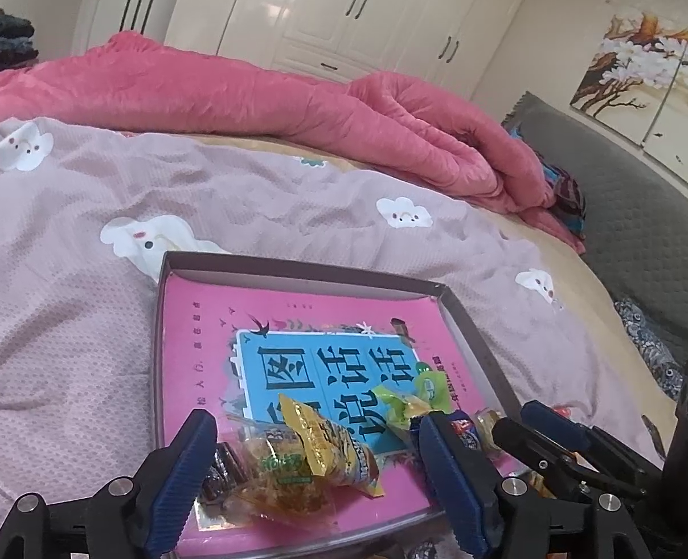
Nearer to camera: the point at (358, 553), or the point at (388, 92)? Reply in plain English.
The closer one is the point at (358, 553).

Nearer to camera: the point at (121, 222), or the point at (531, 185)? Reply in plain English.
The closer one is the point at (121, 222).

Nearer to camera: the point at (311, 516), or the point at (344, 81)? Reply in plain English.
The closer one is the point at (311, 516).

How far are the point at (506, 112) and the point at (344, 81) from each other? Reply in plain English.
It's about 123.3 centimeters.

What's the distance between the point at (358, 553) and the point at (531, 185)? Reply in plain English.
About 123.4 centimeters apart.

